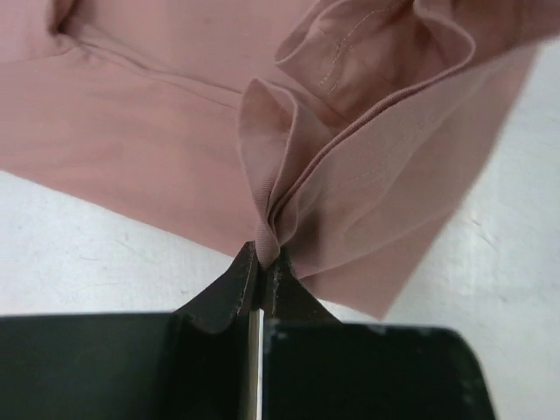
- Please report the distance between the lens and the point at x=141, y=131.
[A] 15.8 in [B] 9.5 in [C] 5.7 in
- B
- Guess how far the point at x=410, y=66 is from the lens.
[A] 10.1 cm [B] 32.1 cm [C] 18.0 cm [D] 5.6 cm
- C
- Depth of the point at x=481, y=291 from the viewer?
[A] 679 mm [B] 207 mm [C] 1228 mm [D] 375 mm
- B
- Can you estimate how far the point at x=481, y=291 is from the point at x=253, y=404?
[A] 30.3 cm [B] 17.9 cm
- B
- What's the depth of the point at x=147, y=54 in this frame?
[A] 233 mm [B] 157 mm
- A
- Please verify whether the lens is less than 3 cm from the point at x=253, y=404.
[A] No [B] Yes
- A
